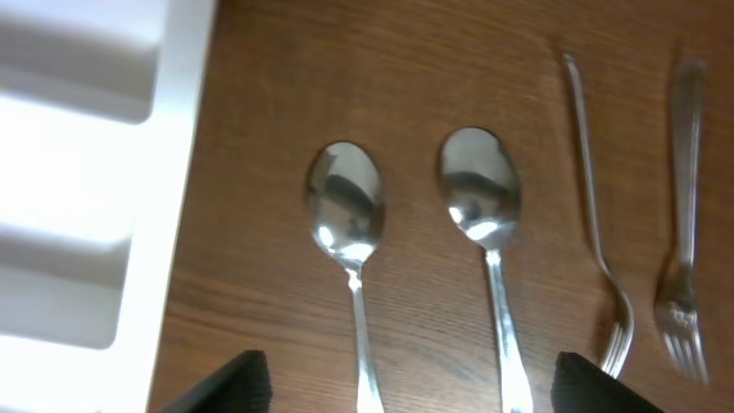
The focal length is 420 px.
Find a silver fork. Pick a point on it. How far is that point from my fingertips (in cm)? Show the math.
Where the fingertips would meet: pixel (406, 371), depth ≈ 9.5 cm
Silver fork: pixel (676, 316), depth ≈ 25.9 cm
Forward = object depth - fingertip depth = 25.9 - 9.5 = 16.4 cm
Right of the fingertips ≈ 17.0 cm
Down from the fingertips ≈ 2.6 cm
Straight-line distance = √(forward² + right² + down²) = √(16.4² + 17.0² + 2.6²) = 23.8 cm
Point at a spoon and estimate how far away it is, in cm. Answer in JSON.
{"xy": [480, 177], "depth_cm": 23.8}
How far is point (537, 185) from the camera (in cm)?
24.2
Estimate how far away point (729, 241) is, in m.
0.256
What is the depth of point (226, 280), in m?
0.235
